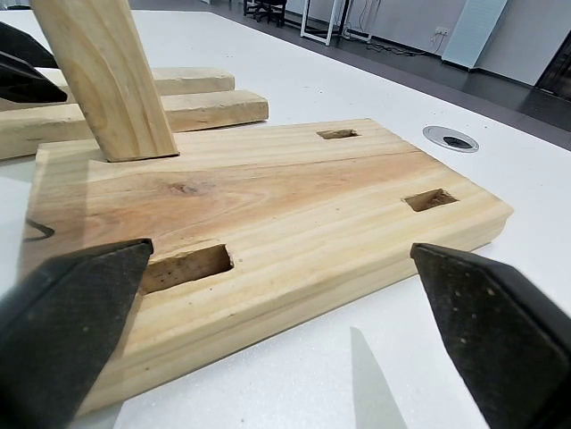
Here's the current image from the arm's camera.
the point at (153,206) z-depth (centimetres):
12.7
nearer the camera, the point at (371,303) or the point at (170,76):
point at (371,303)
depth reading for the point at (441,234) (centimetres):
13.8
